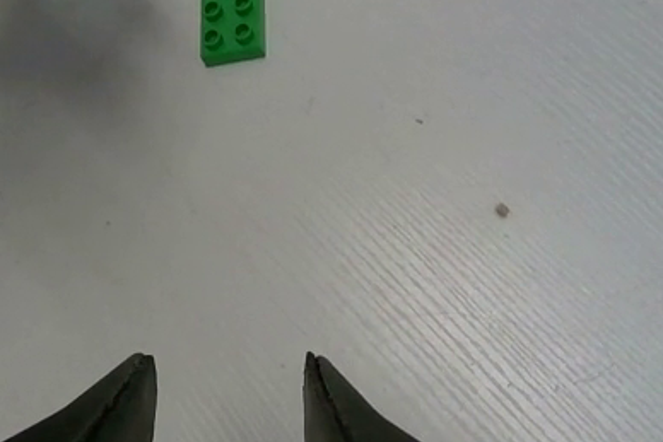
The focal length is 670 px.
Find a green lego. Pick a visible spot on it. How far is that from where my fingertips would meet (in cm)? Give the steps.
Where the fingertips would meet: pixel (228, 371), depth ≈ 14.9 cm
Green lego: pixel (231, 34), depth ≈ 33.0 cm
Forward = object depth - fingertip depth = 33.0 - 14.9 = 18.1 cm
Right of the fingertips ≈ -0.6 cm
Down from the fingertips ≈ -14.6 cm
Distance = √(forward² + right² + down²) = √(18.1² + (-0.6)² + (-14.6)²) = 23.3 cm
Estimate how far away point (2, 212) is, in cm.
35.9
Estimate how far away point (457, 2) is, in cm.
30.8
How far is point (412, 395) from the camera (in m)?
0.276
